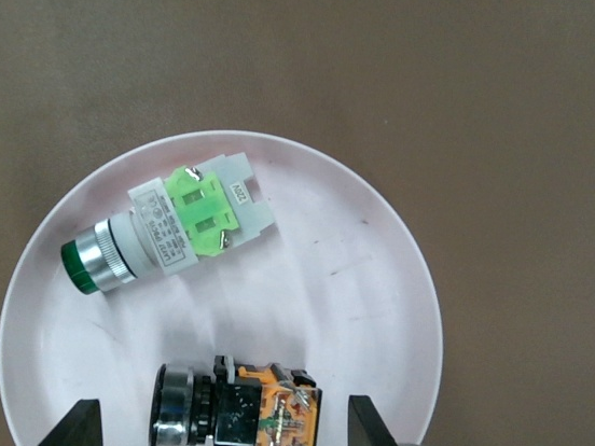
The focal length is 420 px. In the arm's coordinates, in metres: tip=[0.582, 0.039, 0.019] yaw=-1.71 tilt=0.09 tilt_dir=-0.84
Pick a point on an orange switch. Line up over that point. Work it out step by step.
Orange switch: at (239, 408)
Spot straight below the gripper: (227, 406)
Gap right in the image ≈ 0.005 m
Gap up in the image ≈ -0.001 m
Image right, in the arm's axes = (cos(yaw), sin(yaw)) = (cos(-1.71), sin(-1.71)) = (-0.139, -0.990)
Image up, in the arm's axes = (-sin(yaw), cos(yaw)) = (0.990, -0.139)
Move = gap right * image right + gap up * image up = 0.005 * (-0.139, -0.990) + (-0.001) * (0.990, -0.139) = (-0.002, -0.005) m
Target = tip + move = (0.582, 0.039) + (-0.002, -0.005) = (0.580, 0.034) m
Distance to move = sqrt((-0.002)^2 + (-0.005)^2) = 0.005 m
Lined up to begin with (within 0.02 m)? 0.005 < 0.02, so yes
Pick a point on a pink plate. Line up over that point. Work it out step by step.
Pink plate: at (368, 265)
Spot straight below the gripper: (227, 406)
Gap right in the image ≈ 0.065 m
Gap up in the image ≈ 0.053 m
Image right, in the arm's axes = (cos(yaw), sin(yaw)) = (cos(-1.71), sin(-1.71)) = (-0.139, -0.990)
Image up, in the arm's axes = (-sin(yaw), cos(yaw)) = (0.990, -0.139)
Move = gap right * image right + gap up * image up = 0.065 * (-0.139, -0.990) + 0.053 * (0.990, -0.139) = (0.043, -0.072) m
Target = tip + move = (0.582, 0.039) + (0.043, -0.072) = (0.625, -0.033) m
Distance to move = sqrt(0.043^2 + (-0.072)^2) = 0.084 m
Lined up to begin with (within 0.02 m)? 0.084 >= 0.02, so no
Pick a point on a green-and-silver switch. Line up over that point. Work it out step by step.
Green-and-silver switch: at (176, 225)
Spot straight below the gripper: (227, 406)
Gap right in the image ≈ -0.018 m
Gap up in the image ≈ 0.071 m
Image right, in the arm's axes = (cos(yaw), sin(yaw)) = (cos(-1.71), sin(-1.71)) = (-0.139, -0.990)
Image up, in the arm's axes = (-sin(yaw), cos(yaw)) = (0.990, -0.139)
Move = gap right * image right + gap up * image up = -0.018 * (-0.139, -0.990) + 0.071 * (0.990, -0.139) = (0.073, 0.008) m
Target = tip + move = (0.582, 0.039) + (0.073, 0.008) = (0.655, 0.047) m
Distance to move = sqrt(0.073^2 + 0.008^2) = 0.073 m
Lined up to begin with (within 0.02 m)? 0.073 >= 0.02, so no
